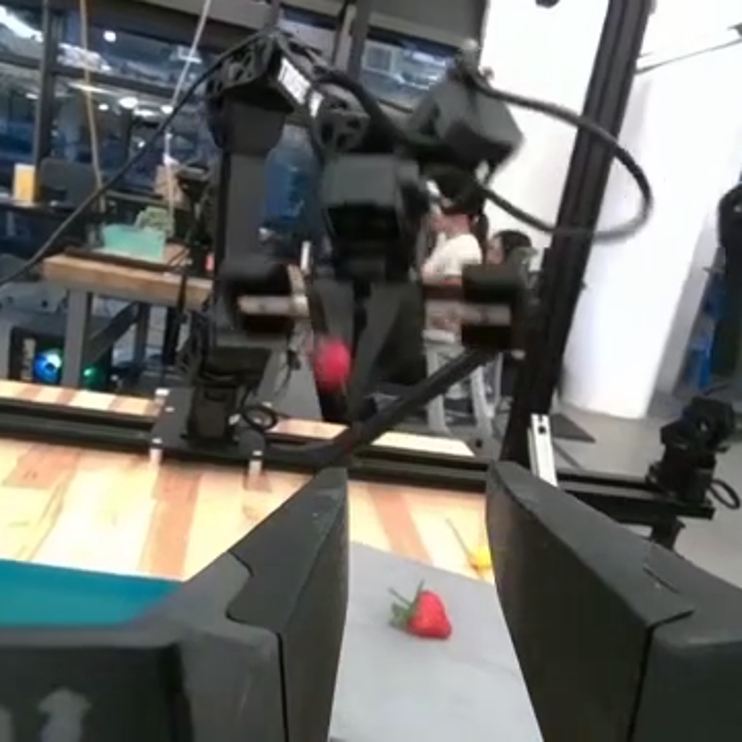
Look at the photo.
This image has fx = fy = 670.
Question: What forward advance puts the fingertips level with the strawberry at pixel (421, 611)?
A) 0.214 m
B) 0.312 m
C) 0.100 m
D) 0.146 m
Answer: B

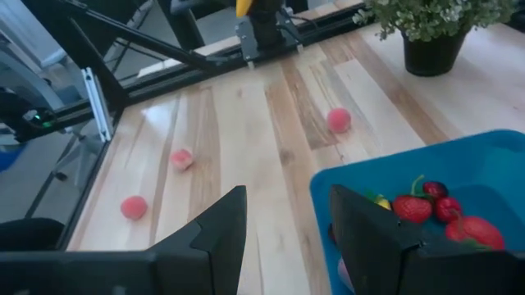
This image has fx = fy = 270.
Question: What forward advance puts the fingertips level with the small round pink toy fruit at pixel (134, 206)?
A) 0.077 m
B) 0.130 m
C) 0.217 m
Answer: C

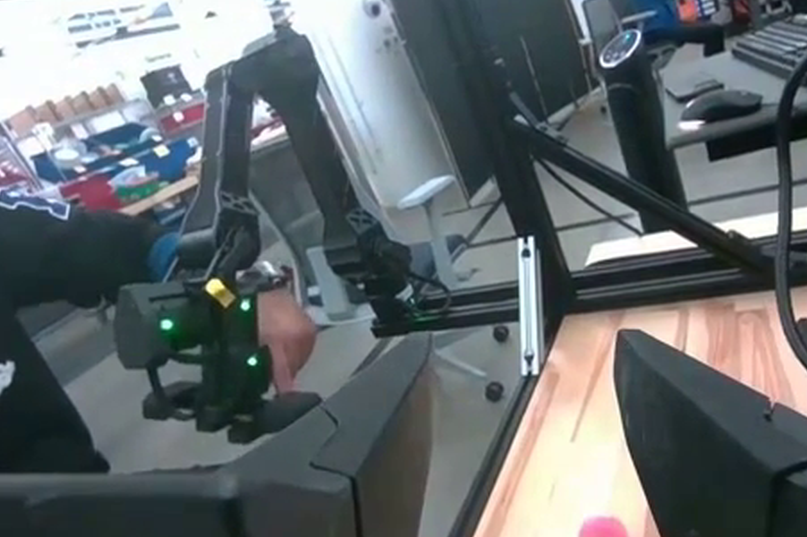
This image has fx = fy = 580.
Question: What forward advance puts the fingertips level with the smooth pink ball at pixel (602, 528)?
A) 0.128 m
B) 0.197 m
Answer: B

